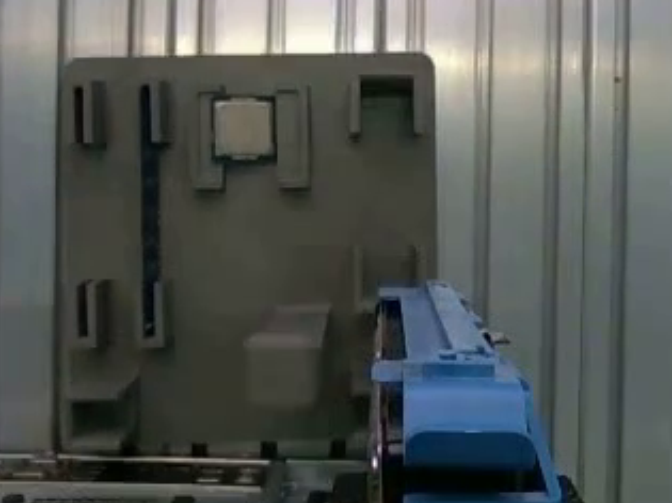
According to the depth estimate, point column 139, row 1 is 48 cm from the camera.
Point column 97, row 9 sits 48 cm from the camera.
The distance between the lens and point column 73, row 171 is 48 cm.
